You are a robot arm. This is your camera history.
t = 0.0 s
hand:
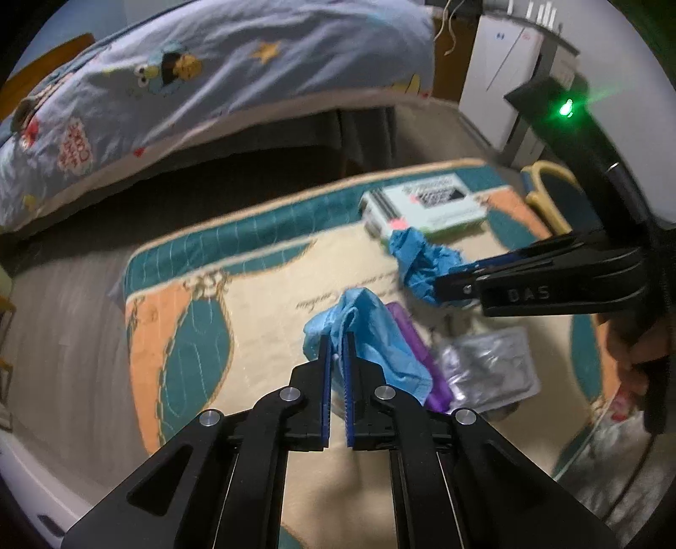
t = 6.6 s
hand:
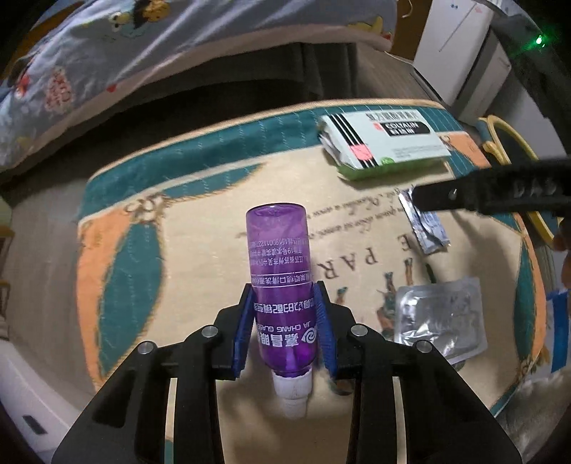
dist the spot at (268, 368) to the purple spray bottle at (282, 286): 6.7 cm
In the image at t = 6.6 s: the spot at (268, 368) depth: 12.1 cm
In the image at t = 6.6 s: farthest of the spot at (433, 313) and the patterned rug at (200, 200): the patterned rug at (200, 200)
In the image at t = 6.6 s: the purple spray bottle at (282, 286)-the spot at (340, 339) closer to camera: the spot at (340, 339)
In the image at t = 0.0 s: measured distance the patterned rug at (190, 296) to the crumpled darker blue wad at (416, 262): 19.9 cm
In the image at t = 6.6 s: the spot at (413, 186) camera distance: 17.6 cm
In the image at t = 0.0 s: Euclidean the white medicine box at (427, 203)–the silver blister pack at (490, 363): 17.0 cm
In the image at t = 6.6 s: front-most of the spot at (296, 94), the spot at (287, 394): the spot at (287, 394)
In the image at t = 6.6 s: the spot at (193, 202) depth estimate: 16.6 cm
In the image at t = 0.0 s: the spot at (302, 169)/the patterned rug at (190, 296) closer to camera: the patterned rug at (190, 296)
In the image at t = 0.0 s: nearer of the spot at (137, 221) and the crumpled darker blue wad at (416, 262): the crumpled darker blue wad at (416, 262)
